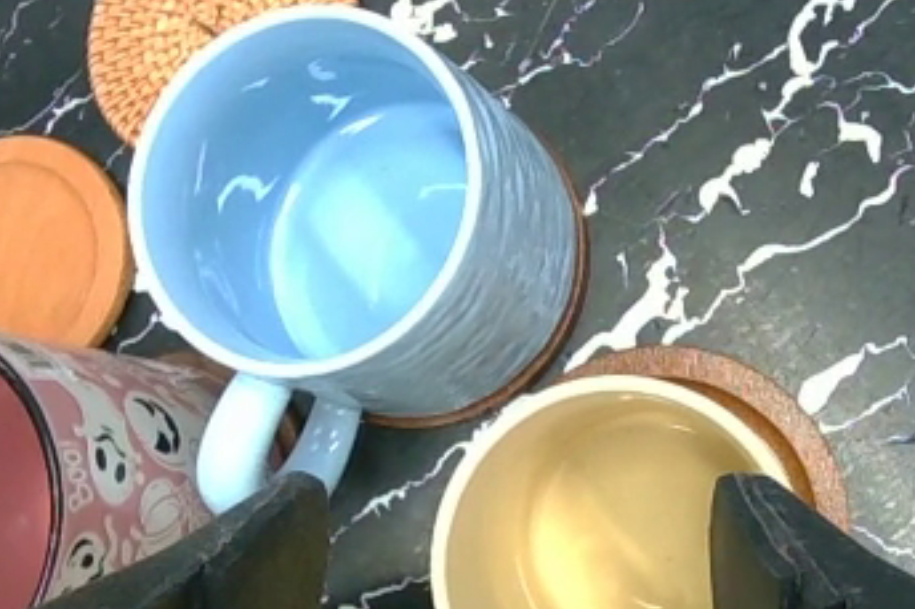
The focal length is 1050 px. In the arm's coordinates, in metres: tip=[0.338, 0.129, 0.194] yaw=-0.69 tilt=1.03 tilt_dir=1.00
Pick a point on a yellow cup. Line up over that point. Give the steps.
Yellow cup: pixel (567, 551)
Where the gripper would land: (634, 504)
Error right in the image: about -0.020 m
Error up in the image: about -0.014 m
Image right, in the arm's axes = (cos(yaw), sin(yaw)) = (cos(-0.69), sin(-0.69)) = (0.771, -0.637)
Image up, in the arm's axes = (-sin(yaw), cos(yaw)) = (0.637, 0.771)
Move = error right * image right + error up * image up = -0.020 * (0.771, -0.637) + (-0.014) * (0.637, 0.771) = (-0.024, 0.002) m
New position = tip + move = (0.338, 0.129) + (-0.024, 0.002) = (0.314, 0.131) m
Distance to move = sqrt((-0.024)^2 + 0.002^2) = 0.024 m
Lined up before moving (within 0.02 m)? 0.024 >= 0.02, so no
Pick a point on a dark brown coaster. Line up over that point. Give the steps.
Dark brown coaster: pixel (770, 410)
Where the gripper would land: (634, 504)
Error right in the image: about 0.040 m
Error up in the image: about 0.027 m
Image right, in the arm's axes = (cos(yaw), sin(yaw)) = (cos(-0.69), sin(-0.69)) = (0.771, -0.637)
Image up, in the arm's axes = (-sin(yaw), cos(yaw)) = (0.637, 0.771)
Move = error right * image right + error up * image up = 0.040 * (0.771, -0.637) + 0.027 * (0.637, 0.771) = (0.048, -0.005) m
New position = tip + move = (0.338, 0.129) + (0.048, -0.005) = (0.386, 0.124) m
Distance to move = sqrt(0.048^2 + (-0.005)^2) = 0.048 m
Lined up before moving (within 0.02 m)? 0.048 >= 0.02, so no
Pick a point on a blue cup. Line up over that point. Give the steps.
Blue cup: pixel (355, 230)
Where the gripper would land: (634, 504)
Error right in the image: about -0.087 m
Error up in the image: about 0.085 m
Image right, in the arm's axes = (cos(yaw), sin(yaw)) = (cos(-0.69), sin(-0.69)) = (0.771, -0.637)
Image up, in the arm's axes = (-sin(yaw), cos(yaw)) = (0.637, 0.771)
Move = error right * image right + error up * image up = -0.087 * (0.771, -0.637) + 0.085 * (0.637, 0.771) = (-0.013, 0.121) m
New position = tip + move = (0.338, 0.129) + (-0.013, 0.121) = (0.325, 0.250) m
Distance to move = sqrt((-0.013)^2 + 0.121^2) = 0.122 m
Lined up before moving (within 0.02 m)? 0.122 >= 0.02, so no
